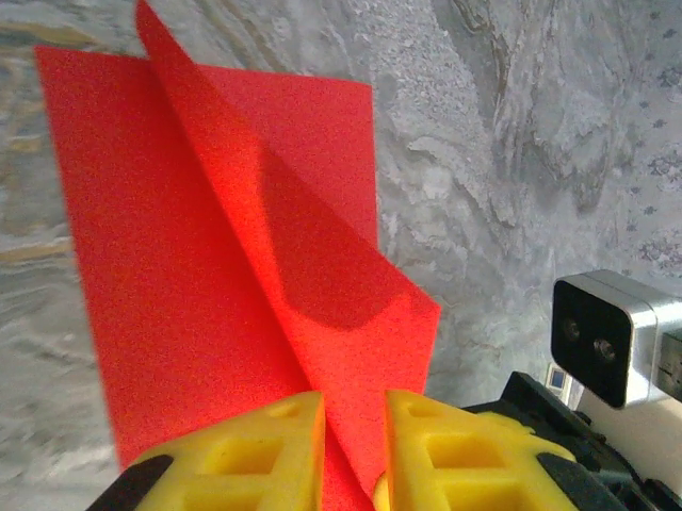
The spot at pixel (218, 263) is farther from the camera than the spot at pixel (231, 434) by 3.2 centimetres.
Seen from the camera, the spot at pixel (131, 63) lies at a depth of 9.2 centimetres.
A string stretched from the spot at pixel (382, 204) to the spot at pixel (218, 263) would measure 7.7 centimetres.
